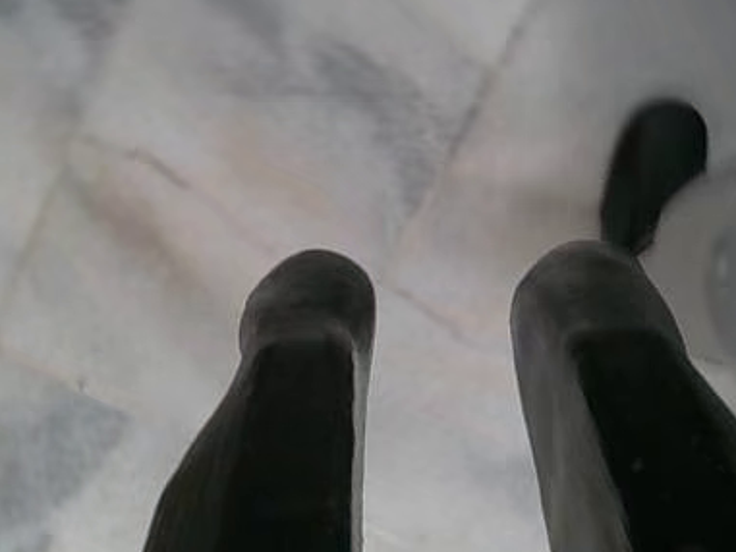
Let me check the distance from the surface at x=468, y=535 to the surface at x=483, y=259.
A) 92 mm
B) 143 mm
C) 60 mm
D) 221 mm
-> D) 221 mm
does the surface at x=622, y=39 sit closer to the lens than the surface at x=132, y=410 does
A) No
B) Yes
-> B) Yes
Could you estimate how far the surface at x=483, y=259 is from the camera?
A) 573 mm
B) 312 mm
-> A) 573 mm
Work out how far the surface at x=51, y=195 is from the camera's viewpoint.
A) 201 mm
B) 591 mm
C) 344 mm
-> B) 591 mm
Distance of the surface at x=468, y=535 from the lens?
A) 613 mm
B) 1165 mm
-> A) 613 mm
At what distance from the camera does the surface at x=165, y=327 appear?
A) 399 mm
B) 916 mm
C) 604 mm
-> C) 604 mm
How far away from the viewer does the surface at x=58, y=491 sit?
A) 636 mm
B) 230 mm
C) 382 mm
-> A) 636 mm
